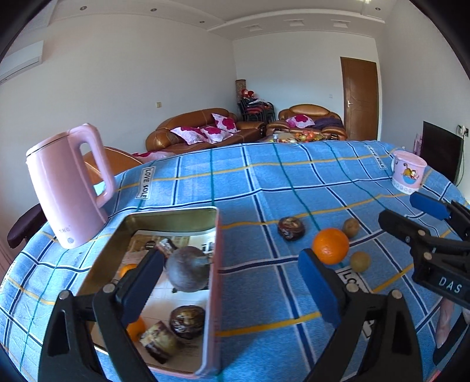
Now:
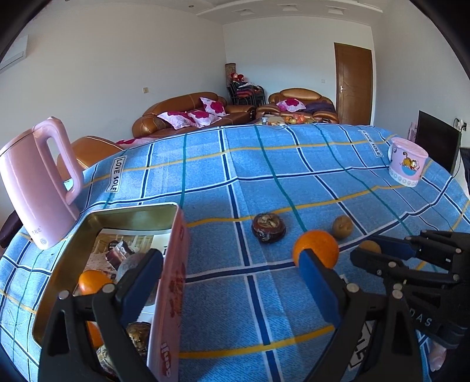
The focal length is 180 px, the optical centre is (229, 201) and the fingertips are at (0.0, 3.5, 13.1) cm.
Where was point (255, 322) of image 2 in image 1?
[286, 300]
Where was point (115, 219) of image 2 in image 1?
[151, 221]
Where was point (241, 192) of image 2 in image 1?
[265, 200]
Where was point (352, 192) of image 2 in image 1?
[359, 200]
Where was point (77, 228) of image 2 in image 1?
[113, 229]
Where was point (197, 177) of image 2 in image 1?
[225, 188]
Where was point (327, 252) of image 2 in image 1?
[340, 245]
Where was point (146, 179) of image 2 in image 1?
[176, 189]
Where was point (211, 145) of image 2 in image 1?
[235, 160]
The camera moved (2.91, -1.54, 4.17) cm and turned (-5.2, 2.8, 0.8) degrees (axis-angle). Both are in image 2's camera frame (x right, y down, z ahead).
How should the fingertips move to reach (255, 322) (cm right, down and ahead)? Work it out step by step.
Match in image 1: (286, 300)
Lens distortion: too large to triangulate
Depth ≈ 12.4 cm
Right of the camera ≈ 2.1 cm
Down from the camera ≈ 10.1 cm
From the fingertips = (right, down, depth) - fingertips = (2.1, 10.1, 12.4) - (0.0, 3.5, 13.1) = (2.1, 6.6, -0.7) cm
If I closed now, would that point be between the fingertips? no
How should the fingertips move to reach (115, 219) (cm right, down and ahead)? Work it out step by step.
Match in image 1: (151, 221)
Lens distortion: too large to triangulate
Depth ≈ 21.1 cm
Right of the camera ≈ -15.8 cm
Down from the camera ≈ 2.6 cm
From the fingertips = (right, down, depth) - fingertips = (-15.8, 2.6, 21.1) - (0.0, 3.5, 13.1) = (-15.8, -0.9, 8.0) cm
If I closed now, would that point be between the fingertips? no
